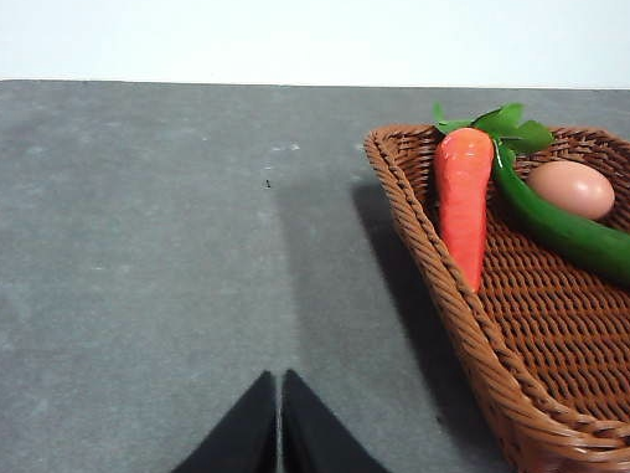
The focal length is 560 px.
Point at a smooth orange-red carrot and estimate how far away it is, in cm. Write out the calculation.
Position in the image: (464, 199)
Edges: (439, 207), (487, 211)
Span in the image = √((487 − 439)² + (211 − 207)²) = 48 px
True span ≈ 3.0 cm
Depth = focal length × true span ÷ span in the image = 560 × 3.0 ÷ 48 = 35.0 cm
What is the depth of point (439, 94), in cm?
70.3
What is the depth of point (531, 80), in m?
0.738
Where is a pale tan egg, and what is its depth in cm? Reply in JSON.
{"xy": [572, 186], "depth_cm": 38.8}
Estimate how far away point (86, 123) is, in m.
0.578
